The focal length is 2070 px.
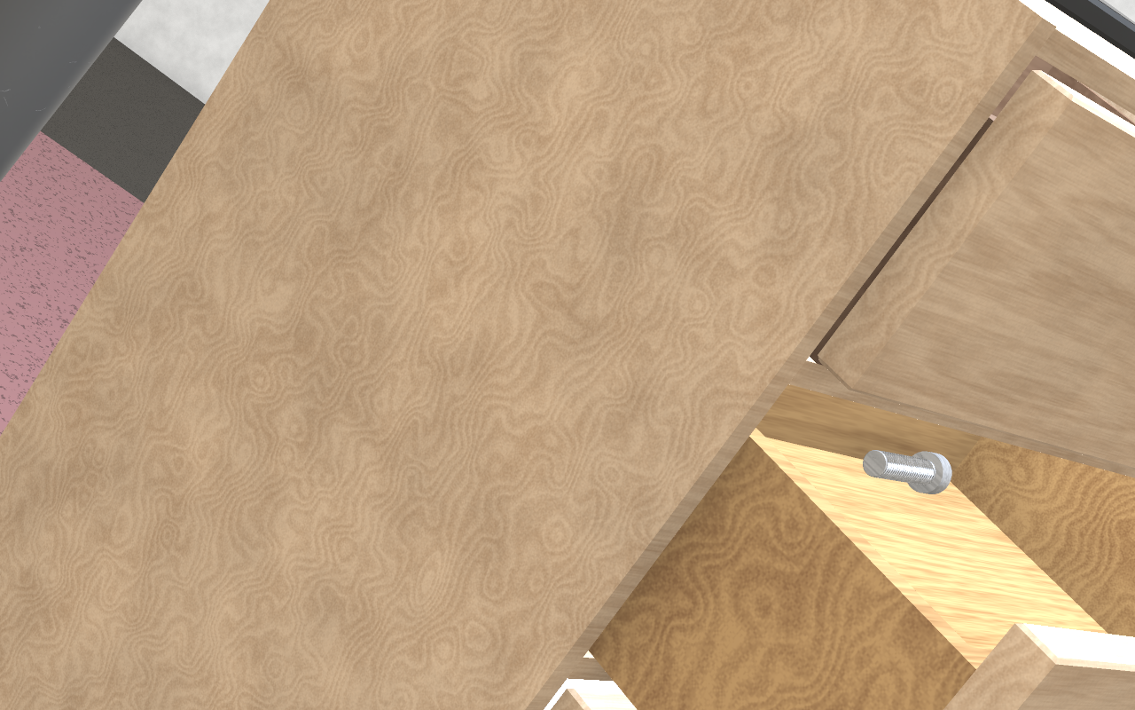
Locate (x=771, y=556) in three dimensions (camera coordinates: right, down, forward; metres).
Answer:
(0.045, 0.045, 0.460)

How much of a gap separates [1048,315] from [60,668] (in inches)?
11.50

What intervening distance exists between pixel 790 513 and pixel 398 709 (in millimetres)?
114

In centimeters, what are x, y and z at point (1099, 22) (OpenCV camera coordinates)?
(15.1, -9.4, 58.9)

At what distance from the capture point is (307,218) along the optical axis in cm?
55.2

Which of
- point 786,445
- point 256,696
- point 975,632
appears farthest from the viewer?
point 786,445

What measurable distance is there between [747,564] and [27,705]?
240mm

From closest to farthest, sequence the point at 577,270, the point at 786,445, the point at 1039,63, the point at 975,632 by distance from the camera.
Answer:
the point at 577,270 → the point at 975,632 → the point at 786,445 → the point at 1039,63

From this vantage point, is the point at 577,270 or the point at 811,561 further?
the point at 577,270

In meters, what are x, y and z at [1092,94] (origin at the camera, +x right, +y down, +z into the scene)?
(0.203, -0.100, 0.800)

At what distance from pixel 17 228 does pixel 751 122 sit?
81.7 cm

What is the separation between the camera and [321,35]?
56.0 centimetres

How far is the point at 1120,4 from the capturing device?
4040 mm

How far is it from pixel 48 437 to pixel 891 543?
10.93 inches

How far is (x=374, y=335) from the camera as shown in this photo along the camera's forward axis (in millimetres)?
530

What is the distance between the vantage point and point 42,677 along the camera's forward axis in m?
0.590

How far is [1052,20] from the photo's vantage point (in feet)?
1.516

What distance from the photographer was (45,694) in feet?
1.929

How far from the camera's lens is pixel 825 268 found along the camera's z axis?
1.471ft

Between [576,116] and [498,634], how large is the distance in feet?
0.410

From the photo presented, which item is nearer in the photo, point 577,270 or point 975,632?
point 577,270

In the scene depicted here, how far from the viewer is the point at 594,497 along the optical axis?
1.567 feet

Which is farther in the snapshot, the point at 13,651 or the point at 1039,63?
the point at 1039,63
